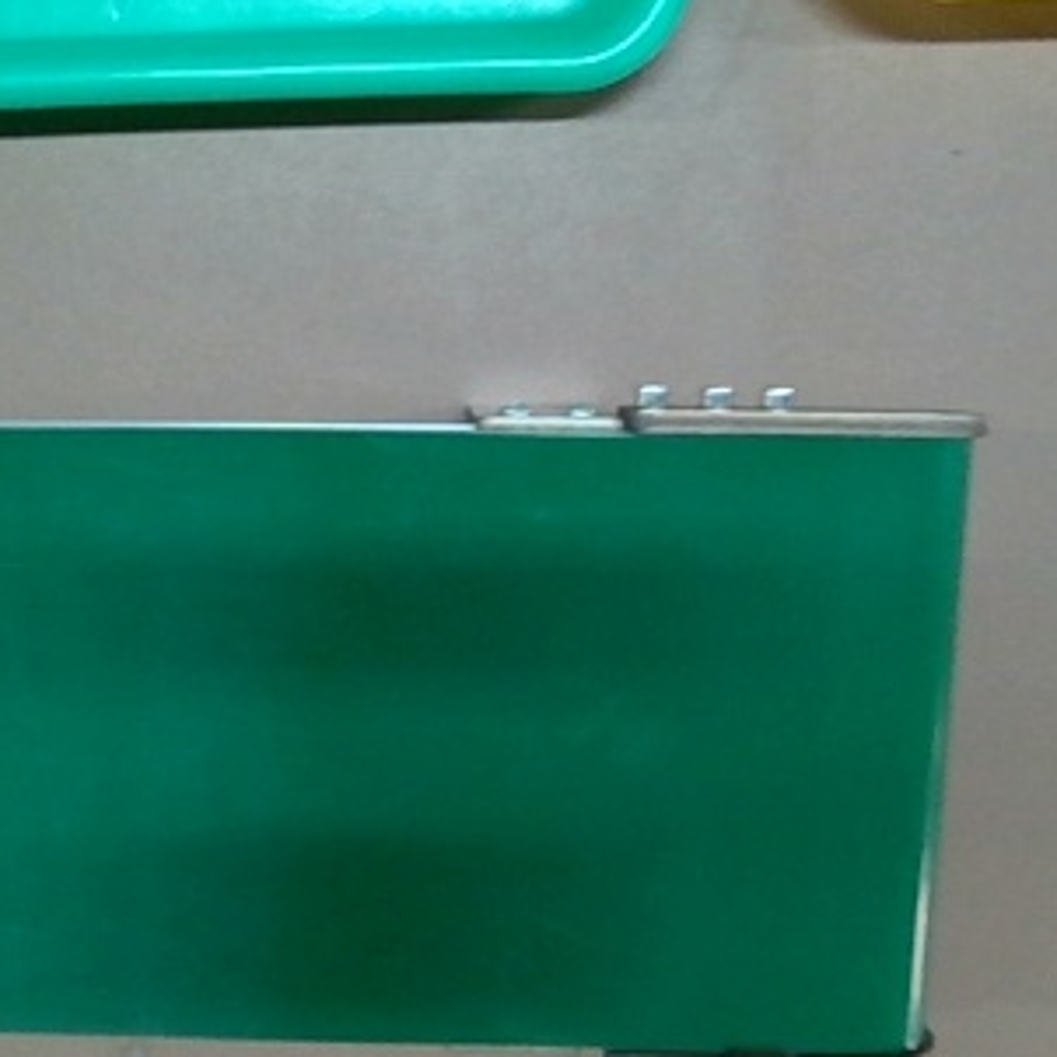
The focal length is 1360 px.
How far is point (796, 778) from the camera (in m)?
0.317
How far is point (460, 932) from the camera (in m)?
0.325
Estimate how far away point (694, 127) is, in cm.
35.4
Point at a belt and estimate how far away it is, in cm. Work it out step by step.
Pixel: (106, 726)
Opposite edges: (136, 428), (136, 1034)
Size in the image = 1034 - 428 = 606 px
Actual size ≈ 14.7 cm
Depth = focal length × actual size / size in the image = 1360 × 14.7 / 606 = 33.0 cm
